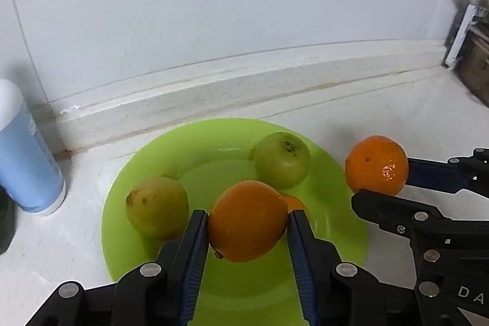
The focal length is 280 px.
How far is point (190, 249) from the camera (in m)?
0.09
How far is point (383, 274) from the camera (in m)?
0.20
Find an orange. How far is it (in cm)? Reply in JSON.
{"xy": [247, 220], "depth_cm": 10.6}
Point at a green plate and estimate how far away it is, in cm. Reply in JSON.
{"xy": [247, 308], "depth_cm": 17.5}
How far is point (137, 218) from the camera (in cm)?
18.4
